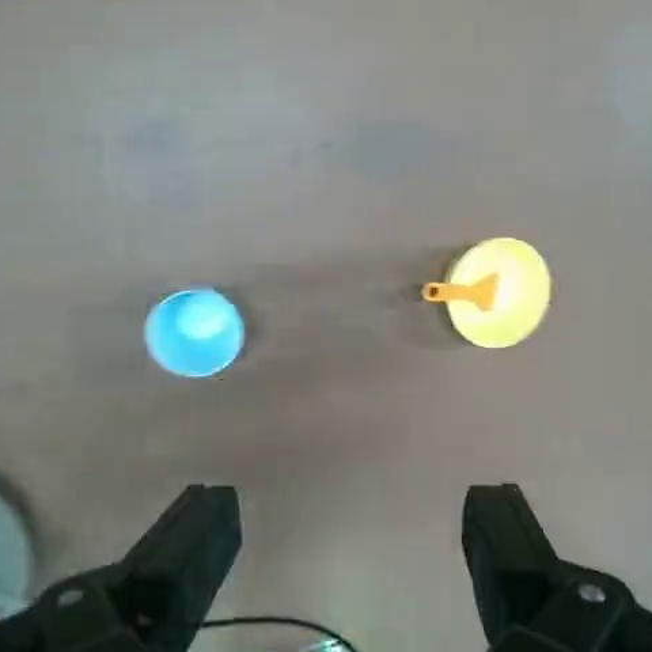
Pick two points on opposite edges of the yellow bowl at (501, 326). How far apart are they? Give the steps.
Physical size ≈ 11.8 cm
Edges: (499, 238), (499, 347)
Apparent size = 347 - 238 = 109 px
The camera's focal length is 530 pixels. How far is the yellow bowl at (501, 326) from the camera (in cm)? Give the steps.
Depth = focal length · physical size / apparent size = 530 · 11.8 / 109 = 57.4 cm
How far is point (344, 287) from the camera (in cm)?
55.5
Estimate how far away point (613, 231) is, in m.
0.631
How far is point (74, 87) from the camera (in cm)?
44.4
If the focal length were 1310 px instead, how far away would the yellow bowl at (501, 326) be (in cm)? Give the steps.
Depth = focal length · physical size / apparent size = 1310 · 11.8 / 109 = 141.8 cm
